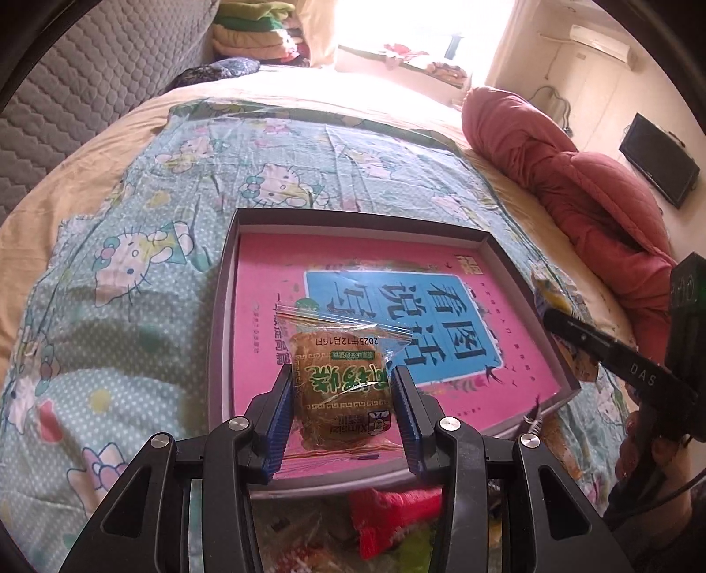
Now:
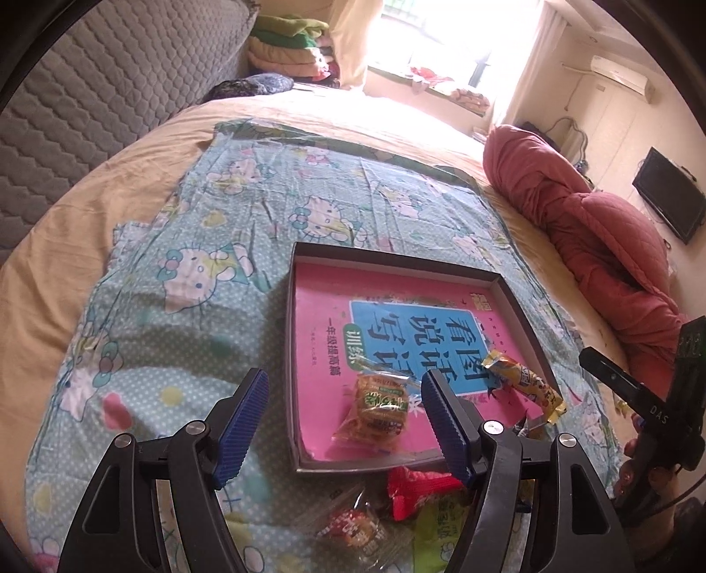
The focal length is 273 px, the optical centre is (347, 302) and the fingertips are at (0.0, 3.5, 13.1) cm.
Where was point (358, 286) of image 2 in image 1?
[315, 254]
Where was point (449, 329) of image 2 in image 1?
[432, 297]
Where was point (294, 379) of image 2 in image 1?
[231, 372]
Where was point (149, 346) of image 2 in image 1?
[81, 345]
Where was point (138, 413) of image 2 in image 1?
[66, 422]
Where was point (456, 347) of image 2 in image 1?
[442, 319]
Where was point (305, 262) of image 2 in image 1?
[250, 232]
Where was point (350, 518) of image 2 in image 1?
[301, 556]
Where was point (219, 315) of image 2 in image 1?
[148, 302]
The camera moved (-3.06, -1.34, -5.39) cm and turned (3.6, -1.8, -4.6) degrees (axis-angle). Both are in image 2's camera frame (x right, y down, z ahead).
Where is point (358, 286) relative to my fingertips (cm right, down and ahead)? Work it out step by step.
Same point in image 1: (315, 254)
Lens distortion: small
Without the rotation = (315, 254) rotated by (-3.6, 1.8, 4.6) degrees = (327, 270)
Parallax in x = 327 - 358 = -31 px
Pixels from centre = 327 - 347 = -20 px
Depth = (focal length * move right - pixels from centre * move ahead) / parallax = (273 * (-3.06) - (-20) * (-5.39)) / (-31) = (-835.38 - 107.8) / (-31) = -943.18 / (-31) = 30.4 cm
Right of the camera = (x - centre x) * depth / focal length = (358 - 347) * 30.4 / 273 = 1.2 cm
Down from the camera = (y - centre y) * depth / focal length = (286 - 302) * 30.4 / 273 = -1.8 cm
From the fingertips = (right, down, depth) - fingertips = (1.2, -1.8, 30.4) - (0.0, 3.5, 13.1) = (1.2, -5.3, 17.3) cm
Would the fingertips close on that exact spot? no
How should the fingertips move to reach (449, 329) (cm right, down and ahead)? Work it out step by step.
Same point in image 1: (432, 297)
Lens distortion: small
Without the rotation = (432, 297) rotated by (-3.6, 1.8, 4.6) degrees = (441, 321)
Parallax in x = 441 - 449 = -8 px, too small to triangulate
Estimated depth: about 30.2 cm
Right of the camera: about 11.9 cm
Down from the camera: about 3.1 cm
From the fingertips = (right, down, depth) - fingertips = (11.9, 3.1, 30.2) - (0.0, 3.5, 13.1) = (11.9, -0.4, 17.1) cm
Would the fingertips close on that exact spot? no
